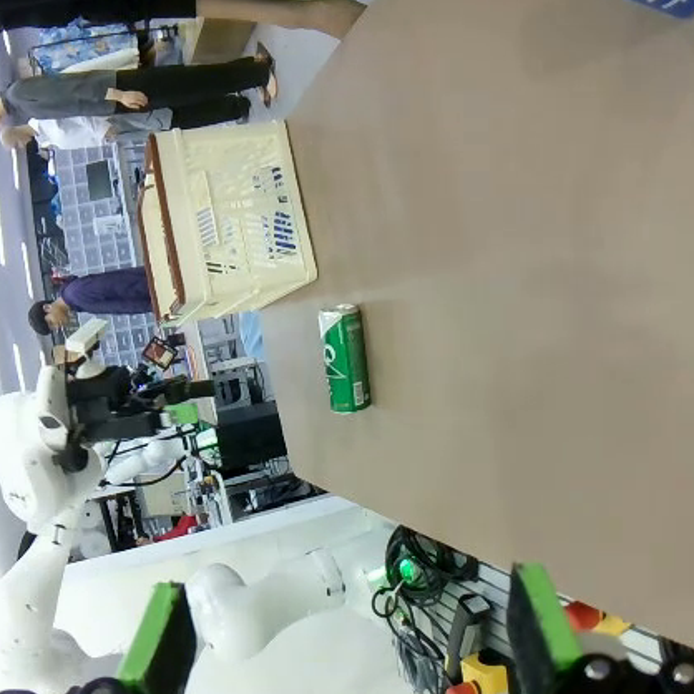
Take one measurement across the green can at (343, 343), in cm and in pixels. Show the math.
Real size: about 13.3 cm
Edges: (338, 305), (353, 412)
Size in the image = sqrt((353 - 338)^2 + (412 - 305)^2) = 108 px
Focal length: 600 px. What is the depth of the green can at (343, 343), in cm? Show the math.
Distance from the camera = focal length * real size / size in the image = 600 * 13.3 / 108 = 73.9 cm
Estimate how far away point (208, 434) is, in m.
3.090
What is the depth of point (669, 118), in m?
0.260
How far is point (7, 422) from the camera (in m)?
0.719
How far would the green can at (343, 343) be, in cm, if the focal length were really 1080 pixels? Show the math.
Distance from the camera = focal length * real size / size in the image = 1080 * 13.3 / 108 = 133.0 cm
